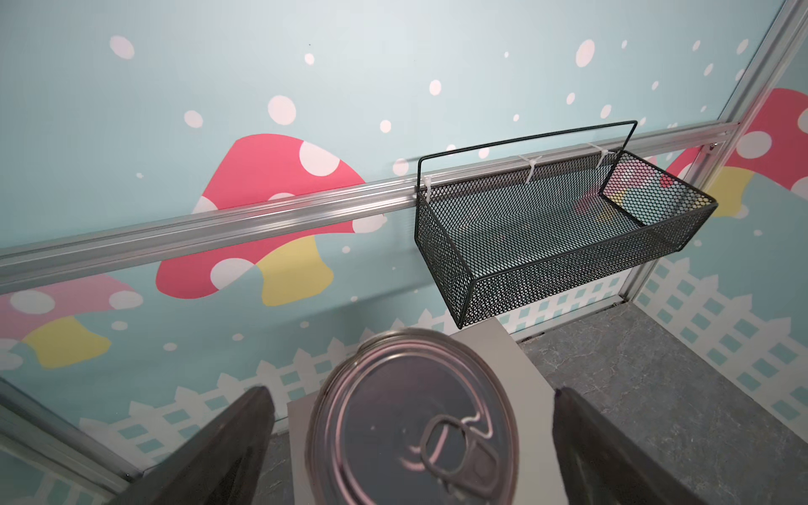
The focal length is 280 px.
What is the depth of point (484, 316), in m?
0.31
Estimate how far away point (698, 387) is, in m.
0.60
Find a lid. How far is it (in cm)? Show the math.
Location: (413, 437)
Opposite edges: (312, 417), (513, 415)
Size in pixels = √((513 - 312)² + (417 - 415)²) = 201 px
Physical size ≈ 8.5 cm
Distance = focal length · physical size / size in pixels = 280 · 8.5 / 201 = 11.8 cm
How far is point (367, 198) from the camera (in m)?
0.36
